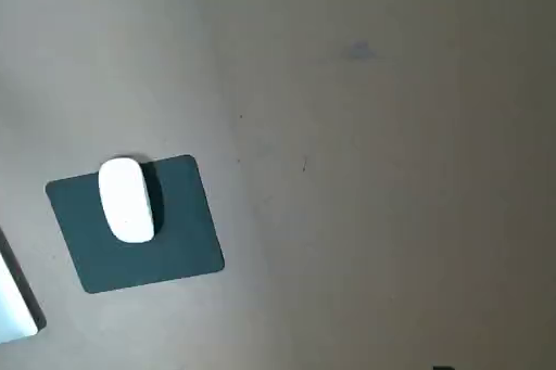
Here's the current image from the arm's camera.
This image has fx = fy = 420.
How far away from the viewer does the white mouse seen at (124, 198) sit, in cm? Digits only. 53
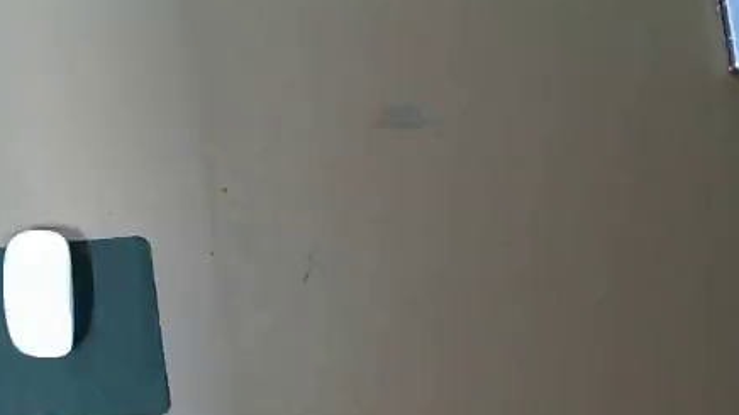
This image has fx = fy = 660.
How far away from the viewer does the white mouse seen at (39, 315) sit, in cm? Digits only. 57
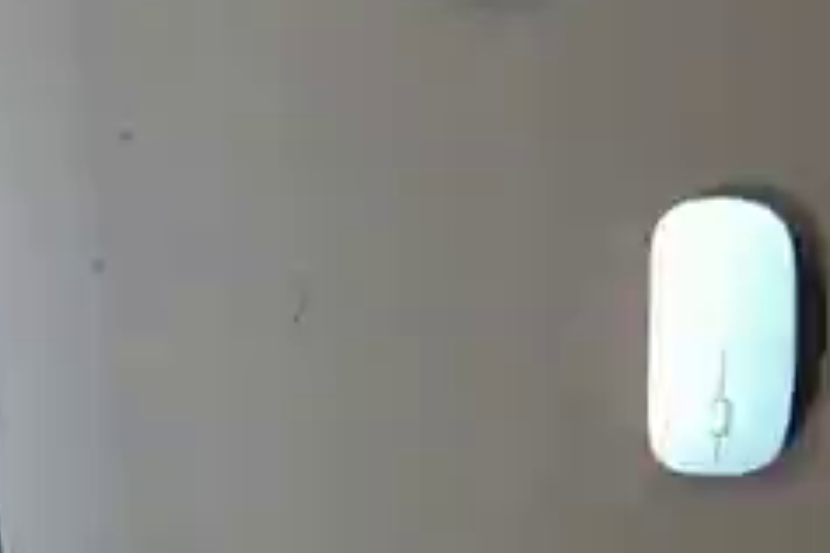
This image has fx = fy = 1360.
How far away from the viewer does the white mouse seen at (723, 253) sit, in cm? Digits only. 53
